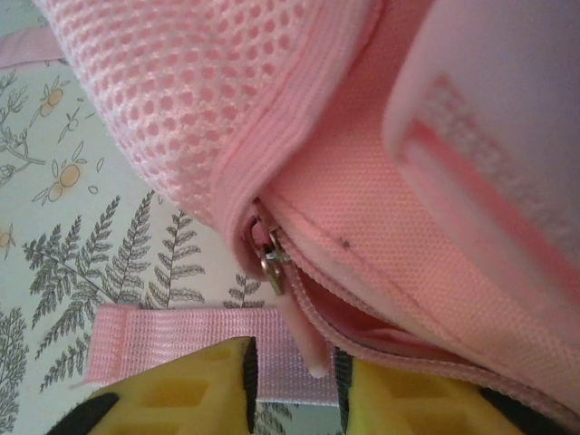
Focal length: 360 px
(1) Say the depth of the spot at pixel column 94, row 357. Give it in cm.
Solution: About 12.5 centimeters.
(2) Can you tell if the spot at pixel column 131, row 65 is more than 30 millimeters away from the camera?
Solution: Yes.
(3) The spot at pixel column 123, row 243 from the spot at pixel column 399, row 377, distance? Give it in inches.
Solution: About 4.5 inches.
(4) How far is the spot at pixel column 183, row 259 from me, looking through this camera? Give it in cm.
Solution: About 12.7 centimeters.
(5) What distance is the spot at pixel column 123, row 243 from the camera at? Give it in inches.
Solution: About 5.5 inches.
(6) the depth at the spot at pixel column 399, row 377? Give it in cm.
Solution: About 7.0 centimeters.
